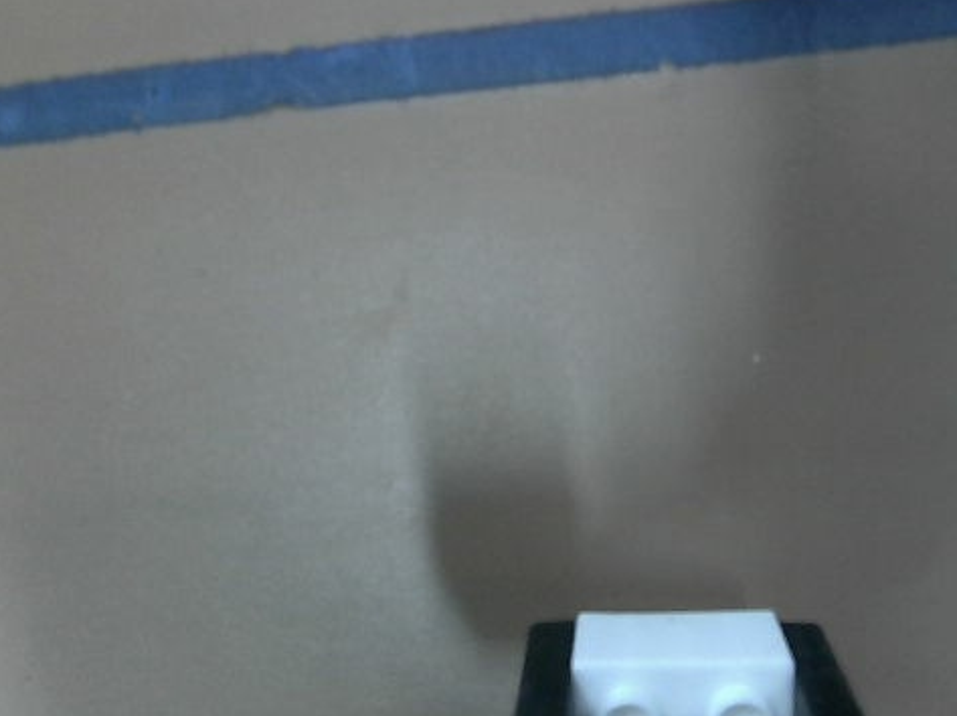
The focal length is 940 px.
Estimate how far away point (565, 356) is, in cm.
16.2
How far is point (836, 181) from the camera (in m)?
0.158
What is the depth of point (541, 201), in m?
0.160
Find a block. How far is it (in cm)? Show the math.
Pixel: (680, 694)
Opposite edges: (573, 712), (792, 712)
Size in the image = 792 - 573 = 219 px
True size ≈ 3.1 cm
Distance = focal length * true size / size in the image = 940 * 3.1 / 219 = 13.3 cm
